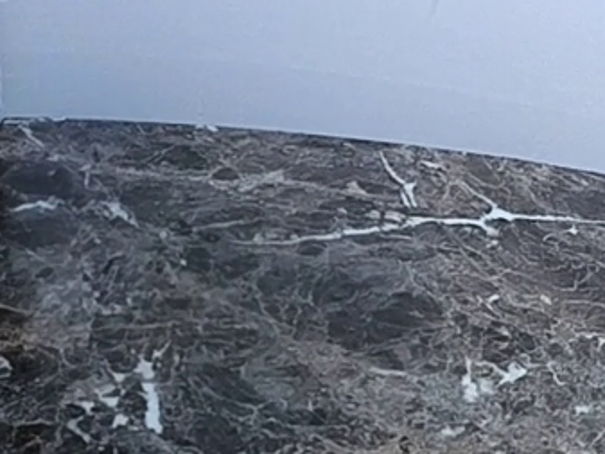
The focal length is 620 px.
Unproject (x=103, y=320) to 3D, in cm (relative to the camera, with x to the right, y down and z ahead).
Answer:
(-9.3, 4.4, 27.5)

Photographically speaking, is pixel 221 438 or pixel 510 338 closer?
pixel 221 438

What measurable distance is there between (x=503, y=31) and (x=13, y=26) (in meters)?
0.38

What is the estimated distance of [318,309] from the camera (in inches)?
12.10

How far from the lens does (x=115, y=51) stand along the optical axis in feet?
1.43

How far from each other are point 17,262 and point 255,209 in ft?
0.47

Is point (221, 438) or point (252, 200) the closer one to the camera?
point (221, 438)

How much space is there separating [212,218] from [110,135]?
11.9cm

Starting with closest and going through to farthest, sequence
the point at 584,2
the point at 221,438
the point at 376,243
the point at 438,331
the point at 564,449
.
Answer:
the point at 221,438 < the point at 564,449 < the point at 438,331 < the point at 376,243 < the point at 584,2

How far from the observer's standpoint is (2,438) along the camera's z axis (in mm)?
212

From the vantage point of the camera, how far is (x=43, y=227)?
32.3 cm

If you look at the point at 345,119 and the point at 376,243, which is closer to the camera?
the point at 376,243

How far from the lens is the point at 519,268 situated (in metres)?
0.37

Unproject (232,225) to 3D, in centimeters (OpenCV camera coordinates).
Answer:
(-4.0, -0.1, 35.4)

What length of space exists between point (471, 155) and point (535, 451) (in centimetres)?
27.5

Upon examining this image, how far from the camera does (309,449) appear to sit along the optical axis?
23.8cm

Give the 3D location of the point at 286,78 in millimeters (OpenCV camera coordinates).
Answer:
(-10, -114, 464)

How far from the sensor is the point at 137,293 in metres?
0.29

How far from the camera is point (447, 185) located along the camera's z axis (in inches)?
17.08

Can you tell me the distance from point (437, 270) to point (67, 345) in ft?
0.68

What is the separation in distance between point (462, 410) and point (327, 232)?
13.6 centimetres

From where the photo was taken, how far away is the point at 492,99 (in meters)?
0.49

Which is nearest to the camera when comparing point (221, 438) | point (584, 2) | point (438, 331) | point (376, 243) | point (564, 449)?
point (221, 438)
